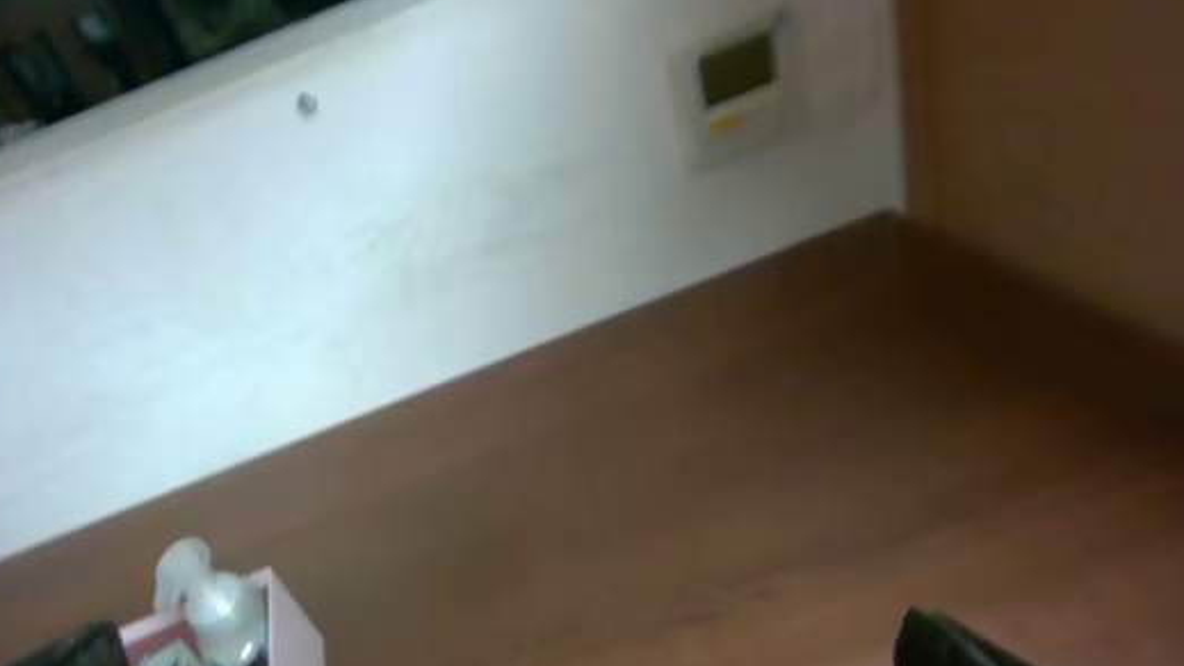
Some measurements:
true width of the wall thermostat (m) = 0.12
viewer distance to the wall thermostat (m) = 0.72
